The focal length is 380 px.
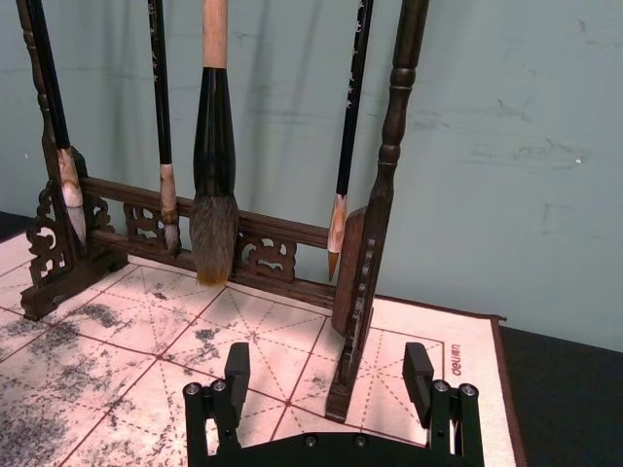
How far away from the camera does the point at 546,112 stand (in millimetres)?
283

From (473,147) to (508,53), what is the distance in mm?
70

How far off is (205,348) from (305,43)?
0.252 meters

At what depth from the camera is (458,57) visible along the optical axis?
28.4 centimetres

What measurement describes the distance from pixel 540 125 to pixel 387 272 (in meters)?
0.176

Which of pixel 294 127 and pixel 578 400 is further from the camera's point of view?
pixel 294 127

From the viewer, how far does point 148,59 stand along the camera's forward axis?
35.0 cm

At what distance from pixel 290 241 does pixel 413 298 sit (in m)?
0.170

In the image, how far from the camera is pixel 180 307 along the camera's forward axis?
0.327 meters

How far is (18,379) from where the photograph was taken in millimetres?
250

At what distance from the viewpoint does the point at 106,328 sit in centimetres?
29.9

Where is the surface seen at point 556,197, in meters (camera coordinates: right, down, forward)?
(0.198, -0.029, 0.305)

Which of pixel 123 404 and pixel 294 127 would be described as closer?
pixel 123 404

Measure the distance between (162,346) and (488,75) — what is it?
12.50 inches

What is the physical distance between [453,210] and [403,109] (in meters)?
0.156

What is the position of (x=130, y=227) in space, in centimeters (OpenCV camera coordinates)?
(-14.0, -0.5, 30.1)

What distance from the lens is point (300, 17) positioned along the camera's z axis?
30.0cm

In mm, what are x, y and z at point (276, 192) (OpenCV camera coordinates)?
(-31, -40, 367)

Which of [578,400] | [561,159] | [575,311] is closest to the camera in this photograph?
[578,400]

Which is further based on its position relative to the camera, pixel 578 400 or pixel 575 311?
pixel 575 311

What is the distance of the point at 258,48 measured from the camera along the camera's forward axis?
318 millimetres

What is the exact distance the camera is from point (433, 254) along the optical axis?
0.351 m

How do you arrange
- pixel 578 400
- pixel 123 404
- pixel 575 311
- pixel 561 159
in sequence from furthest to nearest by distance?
pixel 575 311
pixel 561 159
pixel 578 400
pixel 123 404
